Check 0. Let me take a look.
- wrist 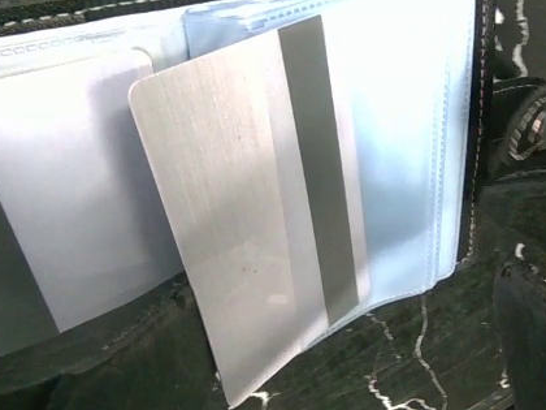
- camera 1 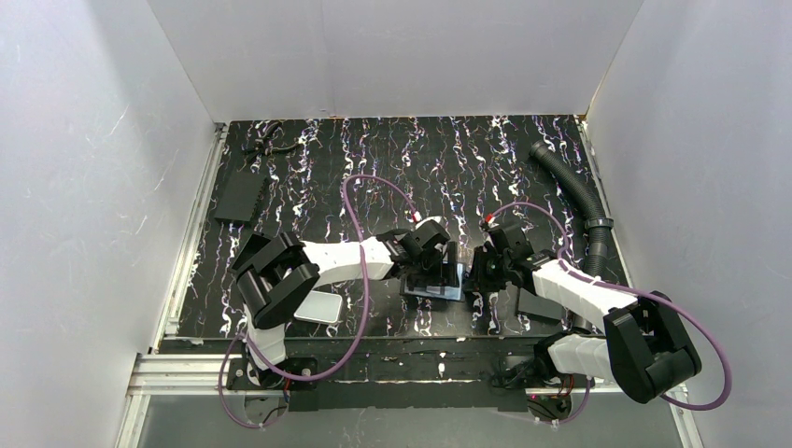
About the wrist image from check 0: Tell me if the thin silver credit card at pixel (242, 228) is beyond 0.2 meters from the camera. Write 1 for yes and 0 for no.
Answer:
0
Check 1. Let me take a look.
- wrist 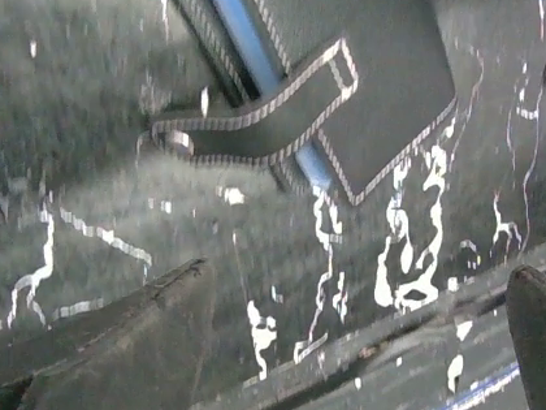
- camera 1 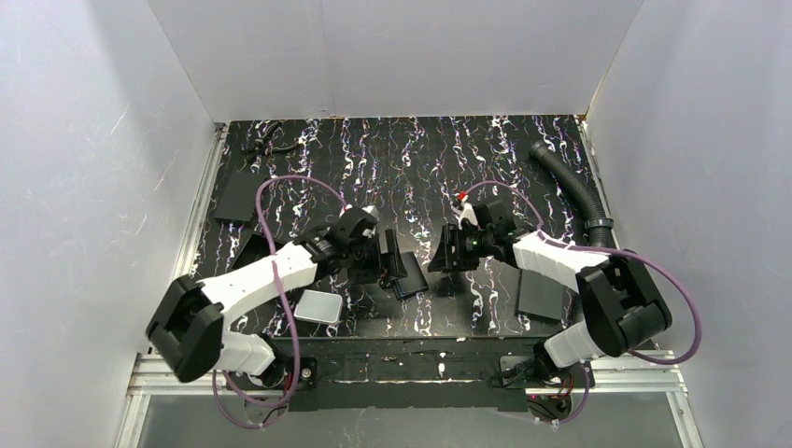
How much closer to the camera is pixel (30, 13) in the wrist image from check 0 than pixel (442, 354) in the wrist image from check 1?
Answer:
0.210 meters
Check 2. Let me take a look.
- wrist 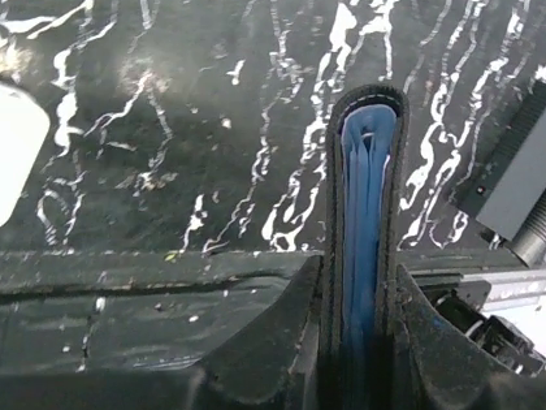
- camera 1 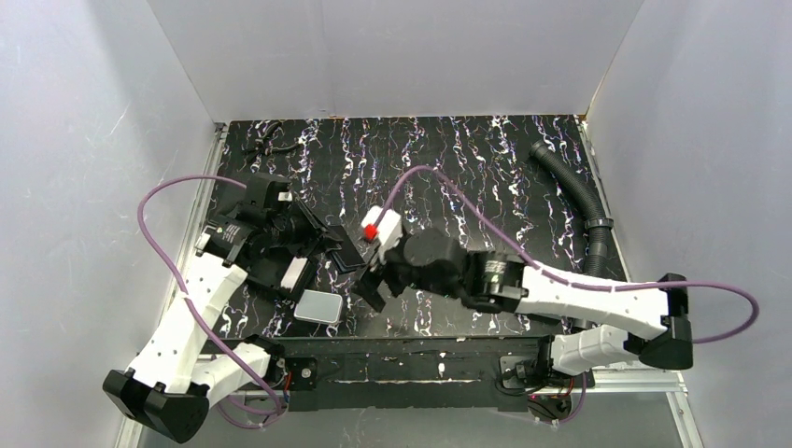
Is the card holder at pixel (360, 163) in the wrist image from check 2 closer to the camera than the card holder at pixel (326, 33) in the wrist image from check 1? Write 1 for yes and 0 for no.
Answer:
1
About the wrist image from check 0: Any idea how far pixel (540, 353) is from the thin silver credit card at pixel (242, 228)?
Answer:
0.068 meters
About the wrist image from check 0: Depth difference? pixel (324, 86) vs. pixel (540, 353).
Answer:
0.024 meters
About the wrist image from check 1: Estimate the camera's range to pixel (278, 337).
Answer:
0.261 meters
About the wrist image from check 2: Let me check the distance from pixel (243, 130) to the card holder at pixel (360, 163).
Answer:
0.270 meters
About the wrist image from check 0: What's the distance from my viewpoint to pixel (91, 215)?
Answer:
0.125 meters
